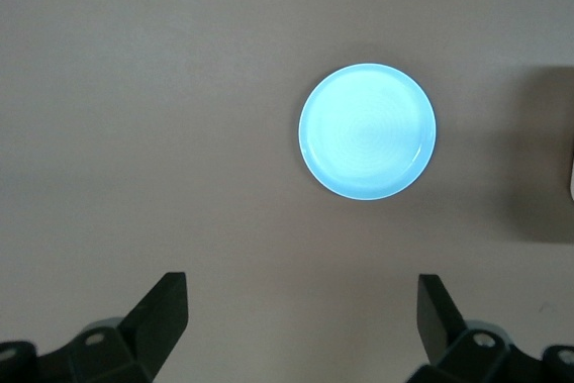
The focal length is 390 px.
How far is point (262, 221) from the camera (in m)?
0.562
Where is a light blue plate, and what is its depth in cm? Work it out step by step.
Position in the image: (367, 125)
Edge pixels: (299, 131), (435, 131)
Span in the image = 435 - 299 = 136 px
Physical span ≈ 18.4 cm
Distance = focal length × physical span / span in the image = 390 × 18.4 / 136 = 52.8 cm
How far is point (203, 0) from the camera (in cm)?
51.6
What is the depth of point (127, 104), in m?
0.532
